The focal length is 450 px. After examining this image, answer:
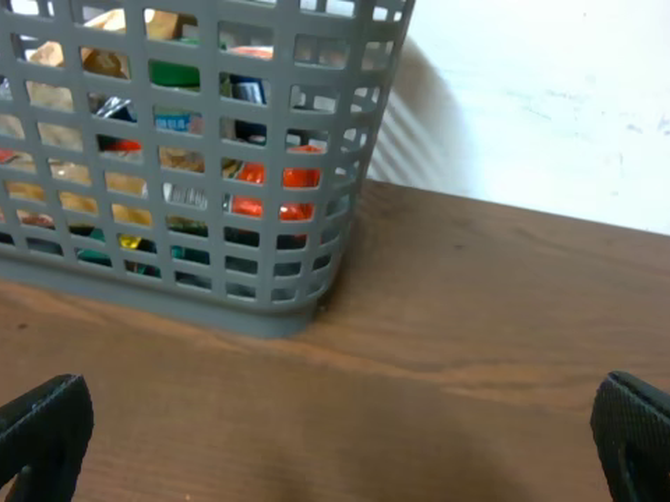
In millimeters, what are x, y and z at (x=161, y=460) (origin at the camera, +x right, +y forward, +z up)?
(-98, 257, -119)

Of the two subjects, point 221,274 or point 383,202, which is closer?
point 221,274

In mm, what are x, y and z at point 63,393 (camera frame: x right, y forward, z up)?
(-42, 71, -22)

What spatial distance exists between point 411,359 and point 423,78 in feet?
1.186

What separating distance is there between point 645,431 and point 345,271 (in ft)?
1.186

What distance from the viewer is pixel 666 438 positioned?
0.074 meters

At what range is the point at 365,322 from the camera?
0.377 meters

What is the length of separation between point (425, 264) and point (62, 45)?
35.1cm

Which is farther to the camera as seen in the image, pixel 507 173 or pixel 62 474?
pixel 507 173

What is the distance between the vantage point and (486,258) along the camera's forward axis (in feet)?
1.603

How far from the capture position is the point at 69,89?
0.239 m

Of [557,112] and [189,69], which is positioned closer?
[189,69]

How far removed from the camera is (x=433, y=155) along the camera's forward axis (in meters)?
0.599

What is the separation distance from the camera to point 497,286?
0.446 m

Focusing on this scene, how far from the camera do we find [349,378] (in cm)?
32.4

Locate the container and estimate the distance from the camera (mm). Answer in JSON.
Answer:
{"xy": [113, 283], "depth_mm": 336}

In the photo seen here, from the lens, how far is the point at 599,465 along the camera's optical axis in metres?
0.288

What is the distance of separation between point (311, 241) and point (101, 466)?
0.693ft

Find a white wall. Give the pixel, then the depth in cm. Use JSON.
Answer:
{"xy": [602, 98], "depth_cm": 53.0}
